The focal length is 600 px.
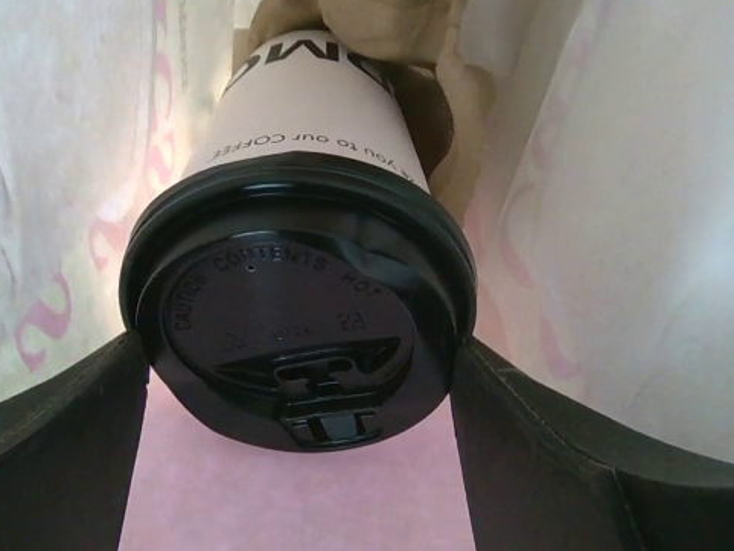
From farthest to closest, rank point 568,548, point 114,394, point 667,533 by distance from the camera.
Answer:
1. point 114,394
2. point 568,548
3. point 667,533

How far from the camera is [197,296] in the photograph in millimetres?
139

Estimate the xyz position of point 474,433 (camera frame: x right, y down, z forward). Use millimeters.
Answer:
(22, 32, 122)

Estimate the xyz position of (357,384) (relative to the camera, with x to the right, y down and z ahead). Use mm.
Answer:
(-3, 27, 151)

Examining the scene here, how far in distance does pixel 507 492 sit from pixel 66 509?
0.238 ft

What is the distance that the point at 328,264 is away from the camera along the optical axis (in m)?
0.132

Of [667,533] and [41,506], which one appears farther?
[41,506]

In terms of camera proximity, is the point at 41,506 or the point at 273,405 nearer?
the point at 41,506

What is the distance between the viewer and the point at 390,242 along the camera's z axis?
132 mm

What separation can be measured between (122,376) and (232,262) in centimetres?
3.4

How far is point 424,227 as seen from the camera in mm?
137

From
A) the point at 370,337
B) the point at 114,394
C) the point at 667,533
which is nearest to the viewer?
the point at 667,533

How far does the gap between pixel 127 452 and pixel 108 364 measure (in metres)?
0.022

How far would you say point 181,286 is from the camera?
0.138 metres

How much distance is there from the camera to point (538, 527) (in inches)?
3.44

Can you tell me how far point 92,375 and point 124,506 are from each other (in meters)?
0.032

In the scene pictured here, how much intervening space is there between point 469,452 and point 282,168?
73 millimetres

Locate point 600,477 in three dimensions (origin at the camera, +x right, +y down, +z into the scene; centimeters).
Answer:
(2.6, 2.2, 6.8)

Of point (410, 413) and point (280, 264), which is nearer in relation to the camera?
point (280, 264)

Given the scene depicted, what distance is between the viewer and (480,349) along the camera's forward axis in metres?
0.129

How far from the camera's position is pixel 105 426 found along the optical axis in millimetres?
110

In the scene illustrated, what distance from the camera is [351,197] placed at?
131 millimetres
